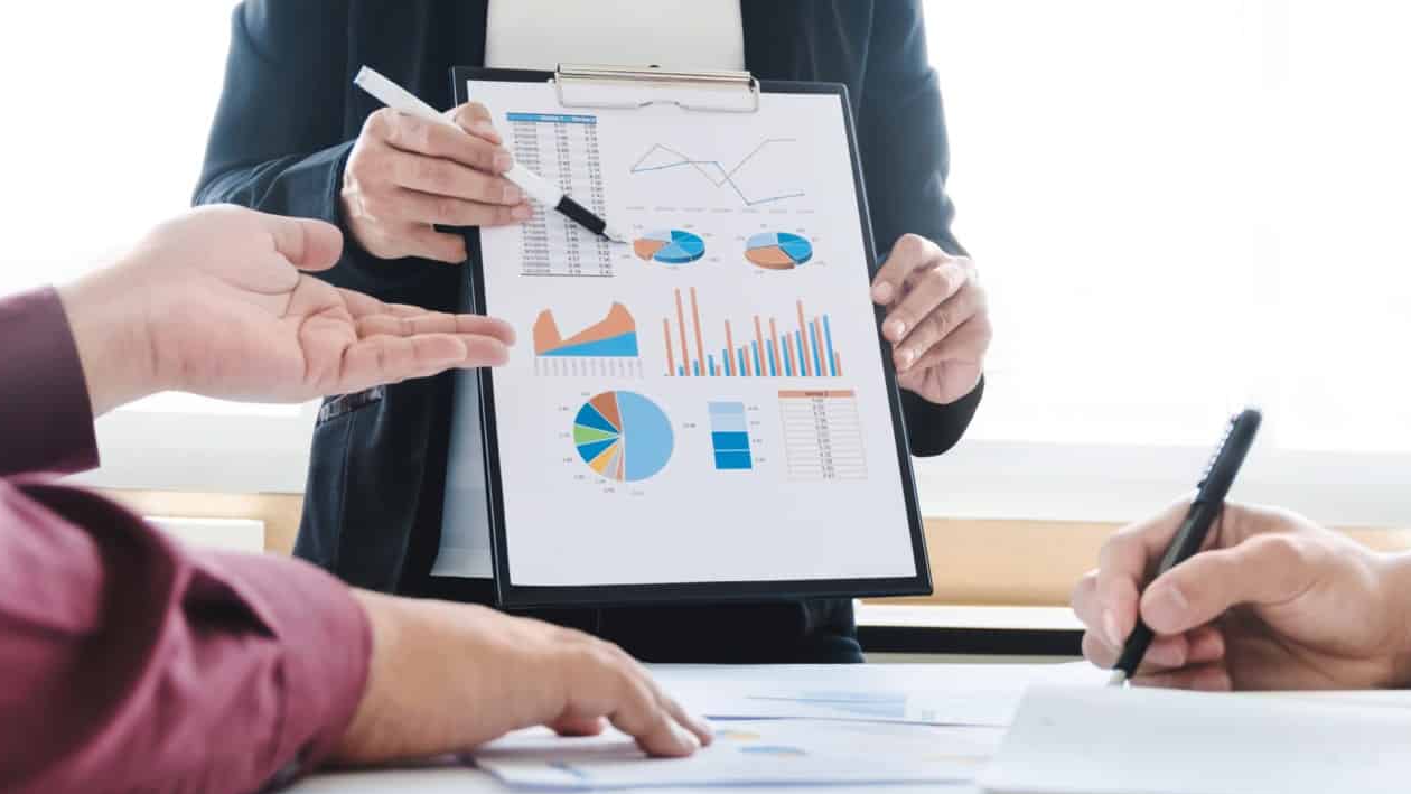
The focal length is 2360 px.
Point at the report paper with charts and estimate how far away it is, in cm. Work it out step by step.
Position in the image: (691, 358)
Edge pixels: (648, 90), (734, 595)
Apparent span = √((734 - 648)² + (595 - 90)²) = 512 px
True span ≈ 28.0 cm
Distance = focal length · true span / apparent span = 2360 · 28.0 / 512 = 129.1 cm
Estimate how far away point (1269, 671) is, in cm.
115.5
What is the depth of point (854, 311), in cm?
133.4
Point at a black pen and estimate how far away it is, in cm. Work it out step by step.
Position in the image: (1195, 525)
Edge pixels: (1115, 683), (1252, 407)
Apparent span = √((1252 - 1115)² + (683 - 407)²) = 308 px
True span ≈ 14.9 cm
Distance = focal length · true span / apparent span = 2360 · 14.9 / 308 = 114.2 cm
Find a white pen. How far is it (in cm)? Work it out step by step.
Position in the image: (512, 174)
Edge pixels: (357, 74), (626, 242)
Apparent span = √((626 - 357)² + (242 - 74)²) = 317 px
True span ≈ 17.3 cm
Distance = focal length · true span / apparent span = 2360 · 17.3 / 317 = 128.8 cm
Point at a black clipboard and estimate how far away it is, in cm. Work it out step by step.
Position in the image: (694, 588)
Edge pixels: (646, 72), (716, 599)
Apparent span = √((716 - 646)² + (599 - 72)²) = 532 px
True span ≈ 27.7 cm
Distance = focal length · true span / apparent span = 2360 · 27.7 / 532 = 122.9 cm
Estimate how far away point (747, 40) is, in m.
1.46
